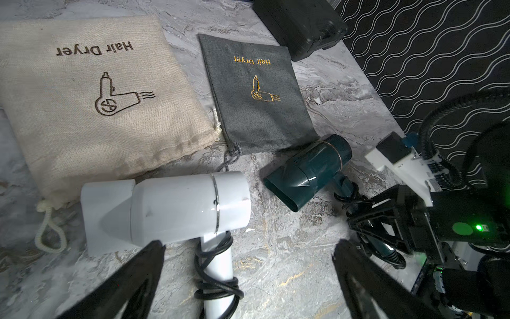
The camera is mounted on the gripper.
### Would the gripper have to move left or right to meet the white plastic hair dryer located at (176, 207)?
Left.

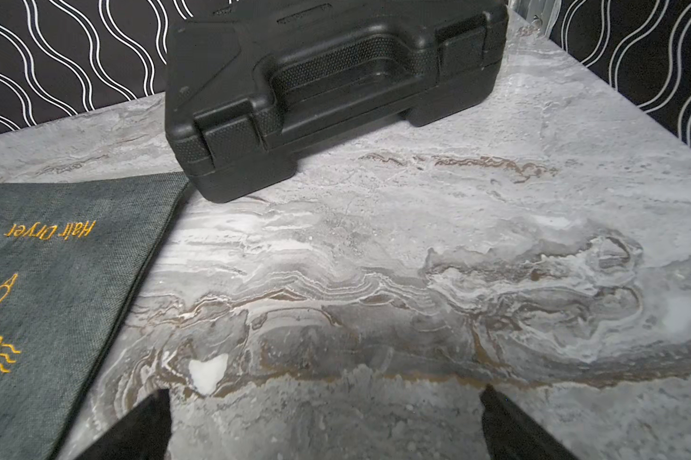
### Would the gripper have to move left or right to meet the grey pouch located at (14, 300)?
Left.

